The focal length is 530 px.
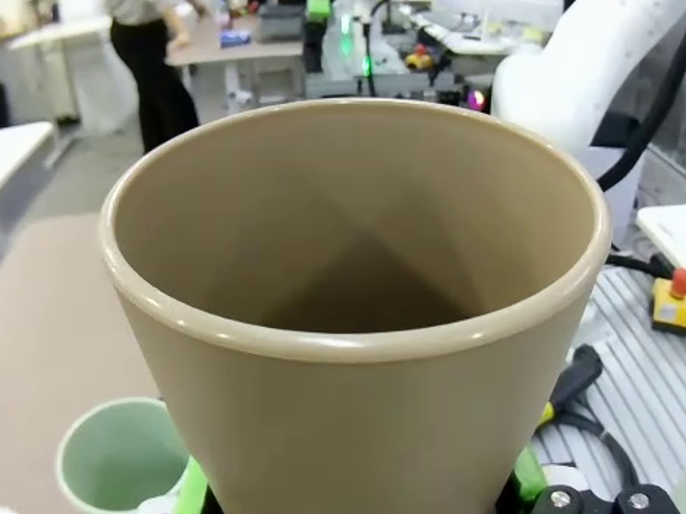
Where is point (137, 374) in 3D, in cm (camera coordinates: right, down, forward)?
(-22.3, 12.8, 54.3)

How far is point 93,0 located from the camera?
9.864 ft

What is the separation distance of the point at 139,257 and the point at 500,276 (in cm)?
6.9

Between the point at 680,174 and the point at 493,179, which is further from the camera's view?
the point at 680,174

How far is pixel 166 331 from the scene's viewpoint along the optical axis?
58mm

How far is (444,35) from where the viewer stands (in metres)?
2.073

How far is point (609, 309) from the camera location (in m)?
0.830

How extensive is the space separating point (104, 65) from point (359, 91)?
2264 millimetres

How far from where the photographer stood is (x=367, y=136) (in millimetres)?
112

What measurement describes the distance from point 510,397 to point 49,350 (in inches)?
24.99

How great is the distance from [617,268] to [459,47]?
131.7 cm

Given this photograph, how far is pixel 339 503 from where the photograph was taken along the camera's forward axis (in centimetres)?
7.0

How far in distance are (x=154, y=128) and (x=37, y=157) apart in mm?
1393

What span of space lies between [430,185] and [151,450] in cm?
30.6

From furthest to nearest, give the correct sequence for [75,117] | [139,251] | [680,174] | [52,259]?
[75,117] → [680,174] → [52,259] → [139,251]

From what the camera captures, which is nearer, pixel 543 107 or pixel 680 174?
pixel 543 107

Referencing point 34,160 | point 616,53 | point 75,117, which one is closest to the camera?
point 616,53

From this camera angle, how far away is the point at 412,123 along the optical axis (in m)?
0.108

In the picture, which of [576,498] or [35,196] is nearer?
[576,498]

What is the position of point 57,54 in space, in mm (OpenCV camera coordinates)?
(-2006, -1427, 3207)

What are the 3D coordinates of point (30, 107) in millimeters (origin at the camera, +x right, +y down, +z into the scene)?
(-2382, -1138, 3475)

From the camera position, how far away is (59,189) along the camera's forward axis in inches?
110.75

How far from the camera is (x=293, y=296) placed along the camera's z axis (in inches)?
4.95
